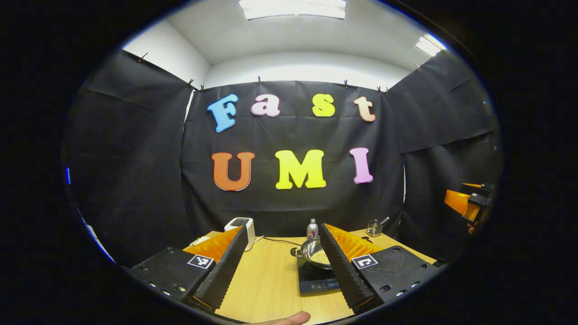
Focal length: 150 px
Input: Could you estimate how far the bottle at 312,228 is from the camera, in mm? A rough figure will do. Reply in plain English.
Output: From where the picture was taken, the bottle at 312,228 is about 657 millimetres away.
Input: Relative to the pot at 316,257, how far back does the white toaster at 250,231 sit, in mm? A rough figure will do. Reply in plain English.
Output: Taking the pot at 316,257 as the reference, the white toaster at 250,231 is farther away by 211 millimetres.
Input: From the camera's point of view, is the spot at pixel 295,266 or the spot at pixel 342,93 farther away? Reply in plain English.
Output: Of the spot at pixel 342,93 and the spot at pixel 295,266, the one farther from the camera is the spot at pixel 342,93.
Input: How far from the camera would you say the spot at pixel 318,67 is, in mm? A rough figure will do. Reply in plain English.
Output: The distance between the lens and the spot at pixel 318,67 is 1391 millimetres.
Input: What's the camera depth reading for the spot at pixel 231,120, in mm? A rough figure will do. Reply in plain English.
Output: The camera sees the spot at pixel 231,120 at a depth of 1025 millimetres.
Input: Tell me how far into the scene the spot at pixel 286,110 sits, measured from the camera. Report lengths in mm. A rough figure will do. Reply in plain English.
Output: The distance between the lens and the spot at pixel 286,110 is 1075 millimetres.
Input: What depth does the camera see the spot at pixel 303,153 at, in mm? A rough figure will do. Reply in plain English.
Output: Along the camera's viewing axis, the spot at pixel 303,153 is 1017 millimetres out.
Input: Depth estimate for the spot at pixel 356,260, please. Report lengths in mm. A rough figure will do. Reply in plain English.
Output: In camera coordinates, the spot at pixel 356,260 has a depth of 64 millimetres.
